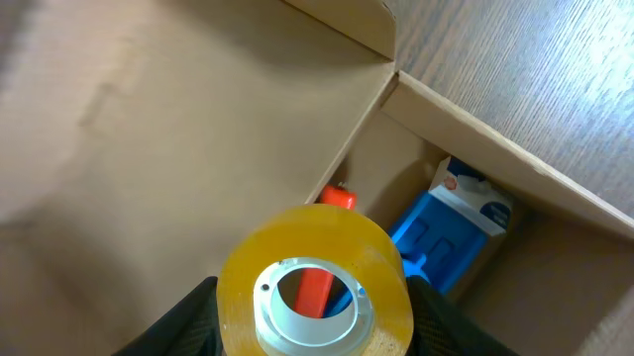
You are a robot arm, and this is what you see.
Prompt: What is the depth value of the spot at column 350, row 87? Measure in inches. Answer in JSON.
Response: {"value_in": 5.5}

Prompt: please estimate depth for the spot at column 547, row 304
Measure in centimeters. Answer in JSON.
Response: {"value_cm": 17.1}

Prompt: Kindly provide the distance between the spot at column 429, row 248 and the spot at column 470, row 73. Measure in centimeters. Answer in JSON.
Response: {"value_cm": 12.6}

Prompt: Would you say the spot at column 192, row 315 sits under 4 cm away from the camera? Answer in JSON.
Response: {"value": false}

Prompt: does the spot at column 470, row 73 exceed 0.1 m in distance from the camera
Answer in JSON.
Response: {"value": true}

